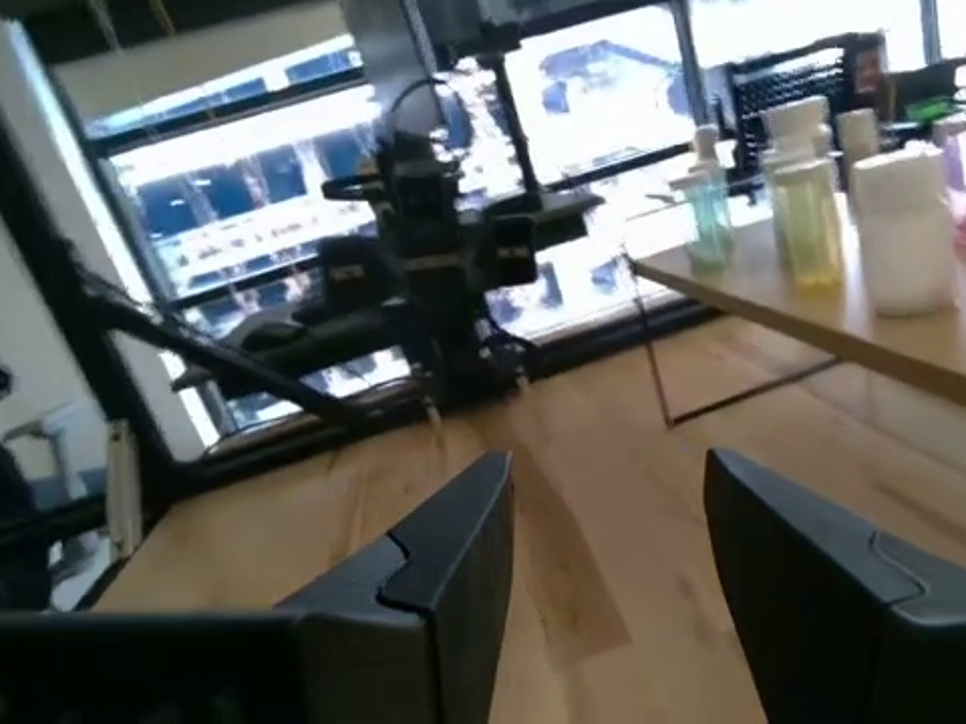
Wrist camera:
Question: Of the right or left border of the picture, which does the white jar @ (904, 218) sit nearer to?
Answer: right

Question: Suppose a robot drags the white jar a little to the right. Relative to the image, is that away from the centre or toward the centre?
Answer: away from the centre

